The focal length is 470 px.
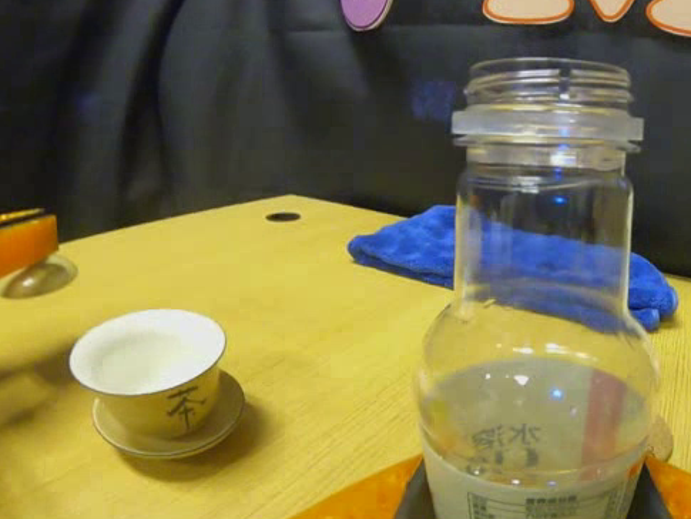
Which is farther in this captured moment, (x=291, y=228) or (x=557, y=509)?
(x=291, y=228)

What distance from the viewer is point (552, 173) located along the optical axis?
0.08 m

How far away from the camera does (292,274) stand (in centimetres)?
54.5

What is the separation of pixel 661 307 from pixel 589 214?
363mm

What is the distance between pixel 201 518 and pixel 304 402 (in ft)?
0.40

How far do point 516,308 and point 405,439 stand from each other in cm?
18.8

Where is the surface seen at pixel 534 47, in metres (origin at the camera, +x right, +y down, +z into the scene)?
(0.227, -0.329, 0.519)

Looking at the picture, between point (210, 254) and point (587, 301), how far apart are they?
1.971ft

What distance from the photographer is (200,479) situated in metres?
0.22

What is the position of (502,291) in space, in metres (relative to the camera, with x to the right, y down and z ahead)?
(0.032, 0.008, 0.091)

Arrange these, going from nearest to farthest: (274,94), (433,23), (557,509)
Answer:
(557,509), (433,23), (274,94)

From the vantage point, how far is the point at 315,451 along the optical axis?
9.60 inches

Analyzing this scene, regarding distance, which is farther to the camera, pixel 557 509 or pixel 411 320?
pixel 411 320

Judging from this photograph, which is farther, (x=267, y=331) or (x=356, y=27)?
(x=356, y=27)

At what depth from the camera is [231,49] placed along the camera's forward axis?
91.5cm

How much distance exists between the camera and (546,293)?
0.09 meters

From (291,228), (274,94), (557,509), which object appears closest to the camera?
(557,509)

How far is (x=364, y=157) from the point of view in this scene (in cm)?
78.2

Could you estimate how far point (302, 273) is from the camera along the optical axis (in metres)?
0.55

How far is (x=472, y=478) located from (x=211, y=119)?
1.03 meters

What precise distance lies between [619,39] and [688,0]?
113 millimetres

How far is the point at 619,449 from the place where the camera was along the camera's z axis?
7.9 centimetres

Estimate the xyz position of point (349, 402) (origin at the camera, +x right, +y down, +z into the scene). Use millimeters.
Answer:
(-3, 105, 290)
